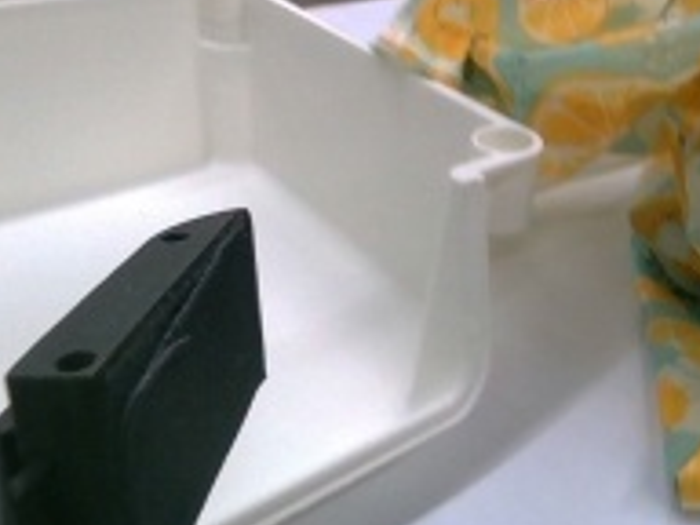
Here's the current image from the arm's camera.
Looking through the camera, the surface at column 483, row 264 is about 199 mm away.
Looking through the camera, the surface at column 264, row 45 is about 318 mm away.
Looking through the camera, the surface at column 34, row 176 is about 328 mm away.
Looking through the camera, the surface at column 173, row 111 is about 344 mm away.
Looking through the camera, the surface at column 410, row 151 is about 253 mm away.
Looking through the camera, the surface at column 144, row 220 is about 328 mm away.
